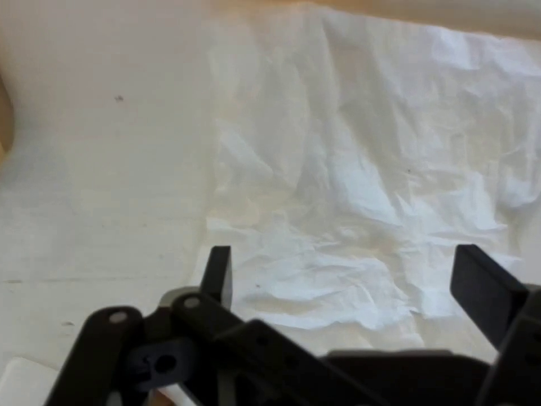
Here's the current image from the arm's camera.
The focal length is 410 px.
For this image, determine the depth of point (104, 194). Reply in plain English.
From where the picture was taken, point (104, 194) is about 8.5 inches away.
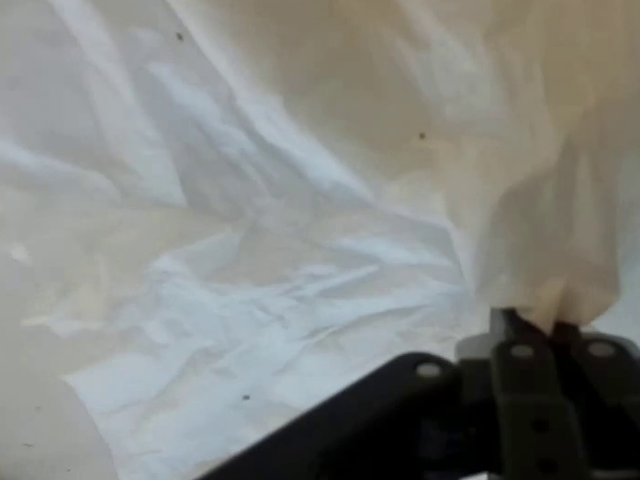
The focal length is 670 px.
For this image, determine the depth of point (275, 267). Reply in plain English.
From where the picture was taken, point (275, 267) is about 7.1 inches away.
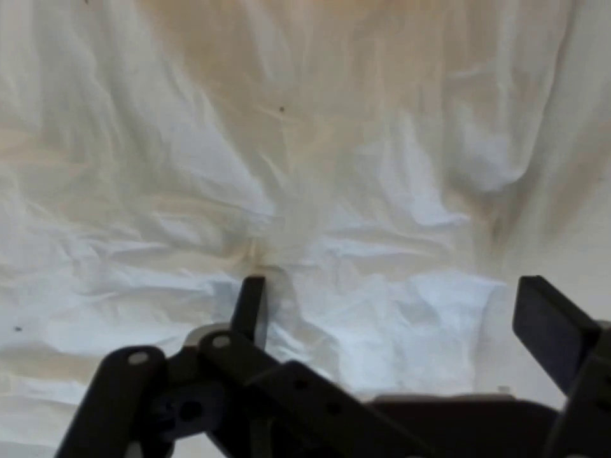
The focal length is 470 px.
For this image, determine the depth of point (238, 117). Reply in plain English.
From where the picture was taken, point (238, 117) is about 5.5 inches away.
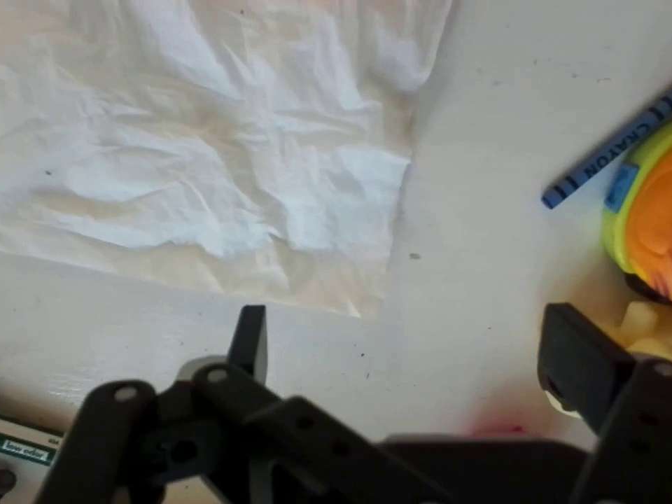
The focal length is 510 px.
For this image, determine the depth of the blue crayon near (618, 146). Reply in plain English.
From where the picture was taken, the blue crayon near (618, 146) is about 9.7 inches away.
